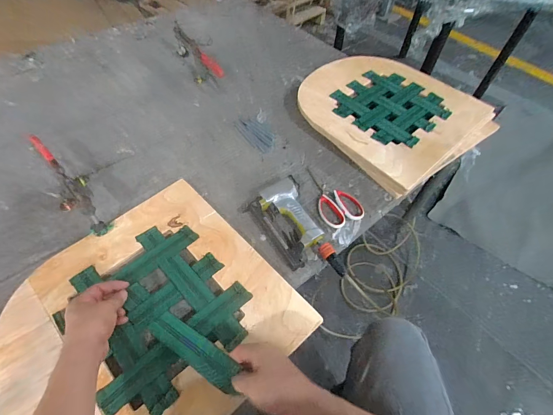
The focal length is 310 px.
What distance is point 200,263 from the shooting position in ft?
2.038

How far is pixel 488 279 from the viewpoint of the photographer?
46.23 inches

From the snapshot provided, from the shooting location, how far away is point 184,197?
714 mm

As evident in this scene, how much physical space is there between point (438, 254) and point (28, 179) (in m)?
1.340

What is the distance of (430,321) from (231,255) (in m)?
0.841

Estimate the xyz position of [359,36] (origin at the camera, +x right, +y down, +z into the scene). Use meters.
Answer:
(0.570, -1.177, 2.150)

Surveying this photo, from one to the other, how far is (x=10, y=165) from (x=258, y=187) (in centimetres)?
60.3

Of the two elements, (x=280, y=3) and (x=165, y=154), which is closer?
(x=165, y=154)

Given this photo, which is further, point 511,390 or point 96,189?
point 511,390

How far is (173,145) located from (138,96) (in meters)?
0.250

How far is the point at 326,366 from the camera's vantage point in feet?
3.296

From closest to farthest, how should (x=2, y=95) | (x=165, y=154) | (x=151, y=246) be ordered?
(x=151, y=246) < (x=165, y=154) < (x=2, y=95)

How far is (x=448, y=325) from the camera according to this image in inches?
43.19

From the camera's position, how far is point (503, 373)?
39.35 inches

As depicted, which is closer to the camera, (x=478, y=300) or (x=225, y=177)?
(x=225, y=177)

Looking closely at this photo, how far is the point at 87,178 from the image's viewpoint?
74.6 cm

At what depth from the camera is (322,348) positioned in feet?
3.403

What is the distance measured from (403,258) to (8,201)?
4.097 feet

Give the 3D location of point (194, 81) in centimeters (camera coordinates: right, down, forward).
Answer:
(-26.5, -40.5, 100.5)

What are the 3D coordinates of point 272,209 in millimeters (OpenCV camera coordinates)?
(-9, 5, 696)

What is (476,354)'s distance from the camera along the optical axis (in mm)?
1044

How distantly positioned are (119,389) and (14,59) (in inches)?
45.22

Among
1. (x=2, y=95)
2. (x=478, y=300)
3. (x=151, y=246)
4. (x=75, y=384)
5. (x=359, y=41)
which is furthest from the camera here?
(x=359, y=41)
